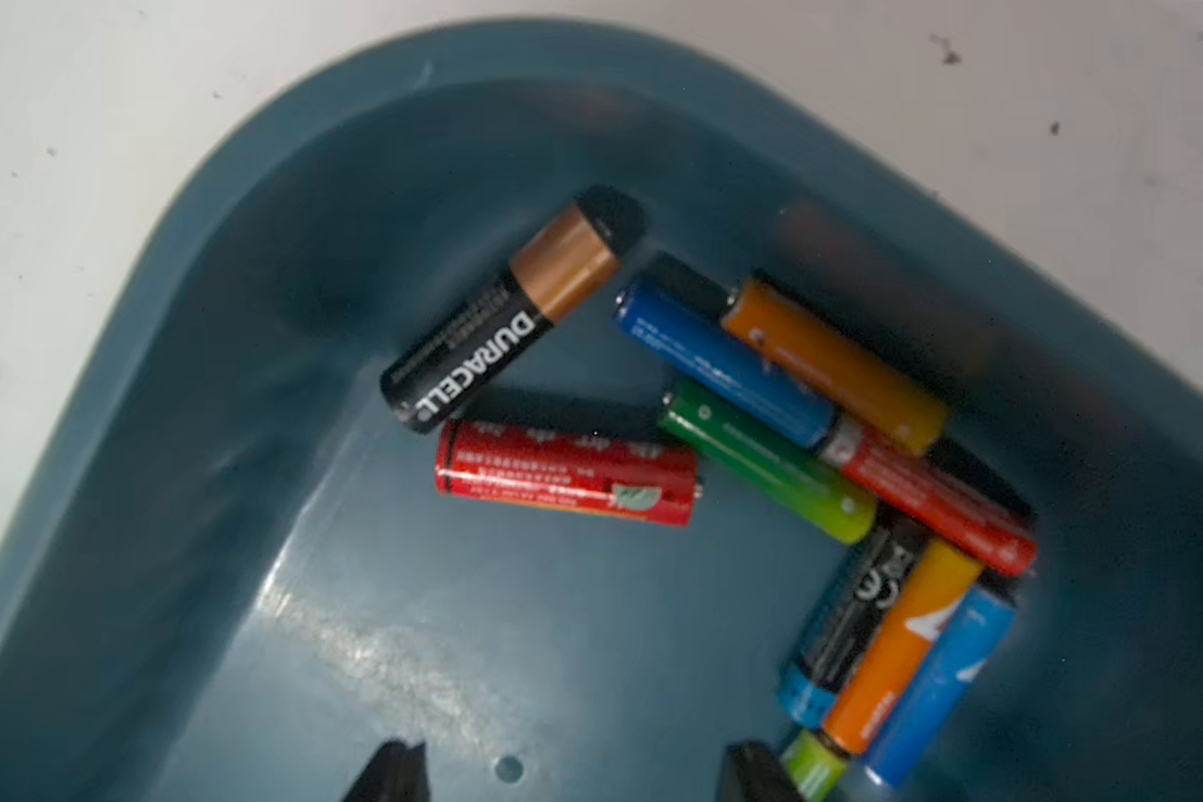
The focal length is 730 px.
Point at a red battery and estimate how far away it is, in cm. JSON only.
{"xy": [499, 463], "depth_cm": 13.7}
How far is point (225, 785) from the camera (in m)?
0.16
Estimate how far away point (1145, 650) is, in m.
0.12
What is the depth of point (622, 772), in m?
0.16
